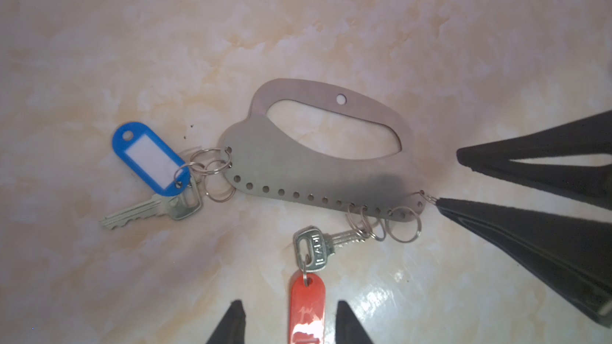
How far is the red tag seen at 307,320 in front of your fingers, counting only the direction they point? approx. 37 millimeters
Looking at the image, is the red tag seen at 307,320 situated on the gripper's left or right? right
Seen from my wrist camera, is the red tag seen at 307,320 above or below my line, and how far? 56 millimeters down
